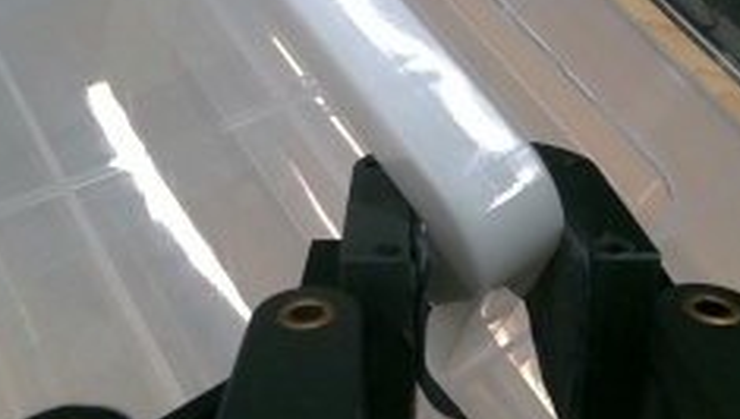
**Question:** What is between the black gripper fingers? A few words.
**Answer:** A glossy white bar

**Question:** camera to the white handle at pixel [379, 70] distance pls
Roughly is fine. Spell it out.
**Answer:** nine centimetres

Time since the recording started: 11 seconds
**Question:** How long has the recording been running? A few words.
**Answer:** 11 seconds

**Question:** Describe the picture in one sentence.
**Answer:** A black two-fingered gripper is around the rounded end of a glossy white bar, above a clear plastic surface with bright reflections.

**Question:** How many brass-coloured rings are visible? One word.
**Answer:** Two

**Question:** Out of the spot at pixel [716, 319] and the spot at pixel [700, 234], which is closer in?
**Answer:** the spot at pixel [716, 319]

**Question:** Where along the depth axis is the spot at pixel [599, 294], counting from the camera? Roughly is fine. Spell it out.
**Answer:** eight centimetres

